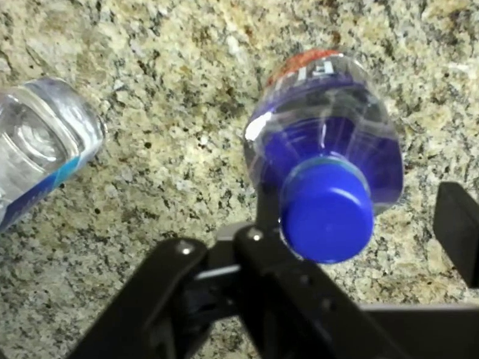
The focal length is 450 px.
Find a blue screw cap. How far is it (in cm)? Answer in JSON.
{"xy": [327, 214], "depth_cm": 13.6}
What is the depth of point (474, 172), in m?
0.32
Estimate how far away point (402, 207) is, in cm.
33.4
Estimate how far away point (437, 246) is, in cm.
34.5
